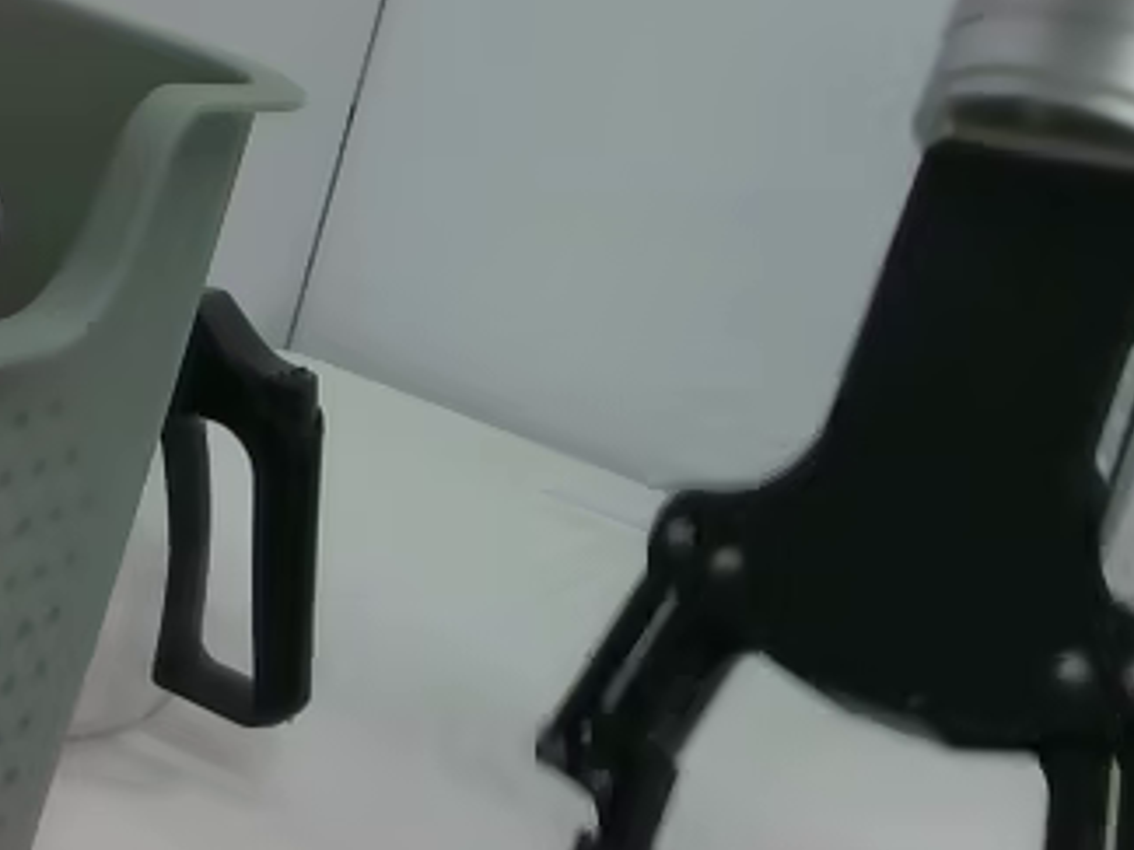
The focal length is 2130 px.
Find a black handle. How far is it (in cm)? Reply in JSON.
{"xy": [243, 390], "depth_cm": 51.1}
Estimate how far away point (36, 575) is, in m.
0.349
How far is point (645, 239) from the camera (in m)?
0.932
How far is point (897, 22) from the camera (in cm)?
88.5
